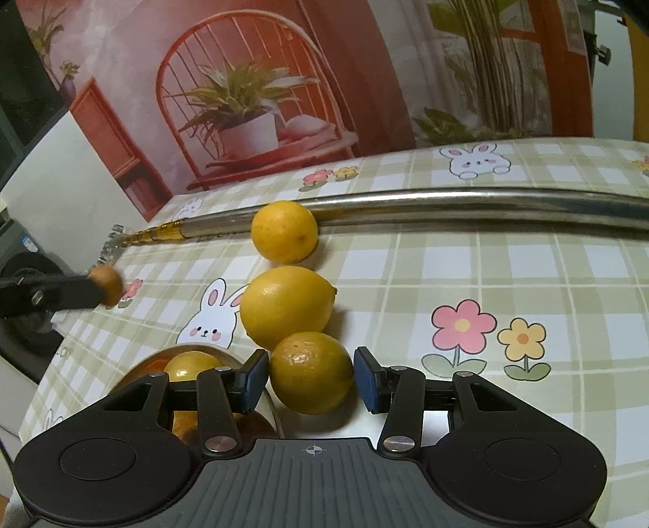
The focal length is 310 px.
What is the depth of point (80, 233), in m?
1.127
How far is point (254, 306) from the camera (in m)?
0.177
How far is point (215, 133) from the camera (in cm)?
59.5
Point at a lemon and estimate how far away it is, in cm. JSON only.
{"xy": [289, 299], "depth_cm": 17.3}
